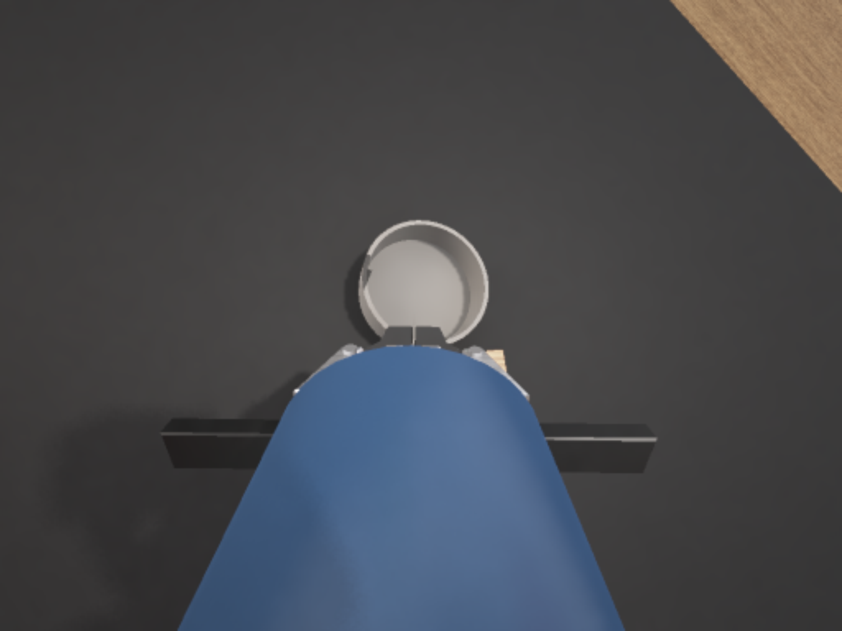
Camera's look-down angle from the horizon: 70 degrees
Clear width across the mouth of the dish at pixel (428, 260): 0.06 m
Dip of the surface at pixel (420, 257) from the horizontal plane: 0 degrees
